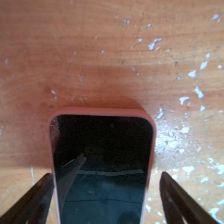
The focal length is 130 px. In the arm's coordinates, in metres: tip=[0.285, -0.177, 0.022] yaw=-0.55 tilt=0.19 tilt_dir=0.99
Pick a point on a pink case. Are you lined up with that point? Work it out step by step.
Pink case: pixel (100, 112)
Where the gripper would land: (103, 179)
Offset right in the picture ~ -0.001 m
Offset up in the picture ~ 0.048 m
Picture right, in the arm's axes = (cos(yaw), sin(yaw)) = (cos(-0.55), sin(-0.55)) = (0.853, -0.523)
Picture up, in the arm's axes = (-sin(yaw), cos(yaw)) = (0.523, 0.853)
Move = offset right * picture right + offset up * picture up = -0.001 * (0.853, -0.523) + 0.048 * (0.523, 0.853) = (0.024, 0.041) m
New position = tip + move = (0.285, -0.177) + (0.024, 0.041) = (0.309, -0.136) m
Distance to move = sqrt(0.024**2 + 0.041**2) = 0.048 m
Lined up (within 0.02 m)? 0.048 >= 0.02, so no
